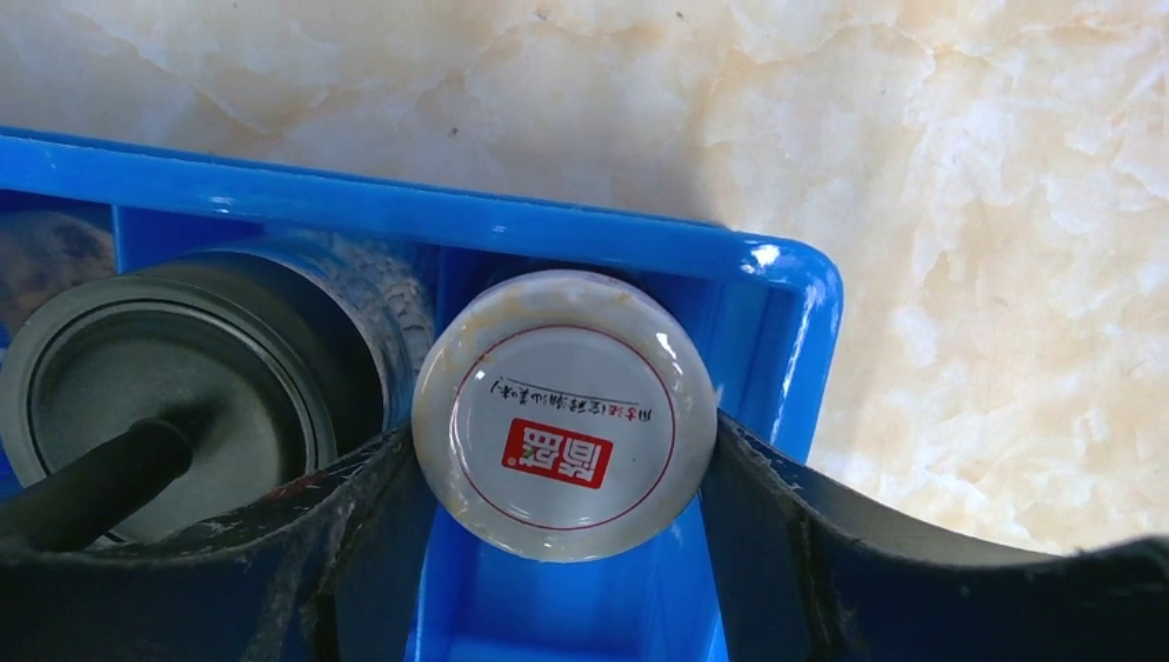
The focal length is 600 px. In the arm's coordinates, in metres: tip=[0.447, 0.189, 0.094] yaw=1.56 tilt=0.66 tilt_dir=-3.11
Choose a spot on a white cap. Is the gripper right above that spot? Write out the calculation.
White cap: pixel (565, 406)
Going straight down, the gripper lands at: (569, 416)
Gap right in the image ≈ 0.001 m
Gap up in the image ≈ 0.013 m
Image right, in the arm's axes = (cos(yaw), sin(yaw)) = (cos(1.56), sin(1.56)) = (0.011, 1.000)
Image up, in the arm's axes = (-sin(yaw), cos(yaw)) = (-1.000, 0.011)
Move = gap right · image right + gap up · image up = 0.001 · (0.011, 1.000) + 0.013 · (-1.000, 0.011) = (-0.013, 0.001) m
New position = tip + move = (0.447, 0.189) + (-0.013, 0.001) = (0.434, 0.190) m
Length of the move = √((-0.013)² + 0.001²) = 0.013 m
Lined up (within 0.02 m)? 0.013 < 0.02, so yes
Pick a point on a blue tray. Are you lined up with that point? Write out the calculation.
Blue tray: pixel (732, 279)
Going straight down, the gripper lands at: (569, 416)
Gap right in the image ≈ 0.035 m
Gap up in the image ≈ 0.036 m
Image right, in the arm's axes = (cos(yaw), sin(yaw)) = (cos(1.56), sin(1.56)) = (0.011, 1.000)
Image up, in the arm's axes = (-sin(yaw), cos(yaw)) = (-1.000, 0.011)
Move = gap right · image right + gap up · image up = 0.035 · (0.011, 1.000) + 0.036 · (-1.000, 0.011) = (-0.036, 0.035) m
New position = tip + move = (0.447, 0.189) + (-0.036, 0.035) = (0.411, 0.224) m
Length of the move = √((-0.036)² + 0.035²) = 0.050 m
Lined up (within 0.02 m)? 0.050 ≥ 0.02, so no
